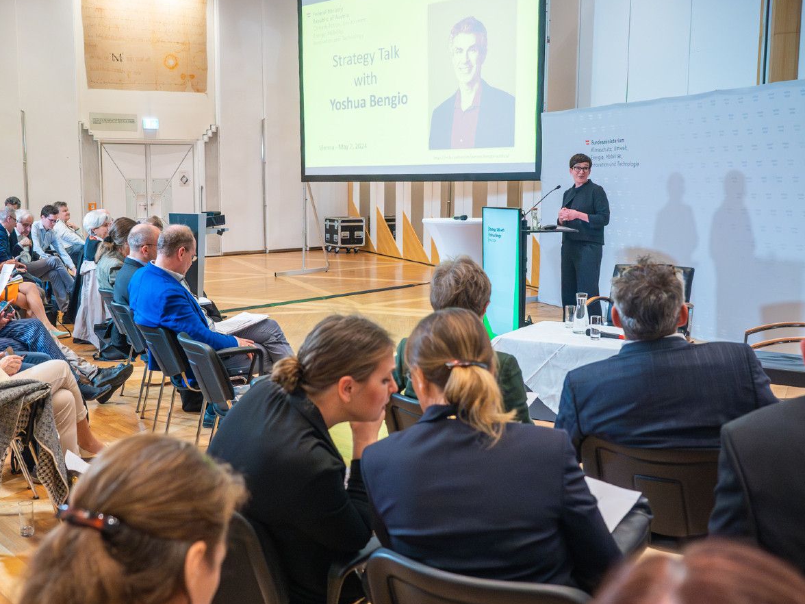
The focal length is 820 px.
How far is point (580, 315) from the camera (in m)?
4.234
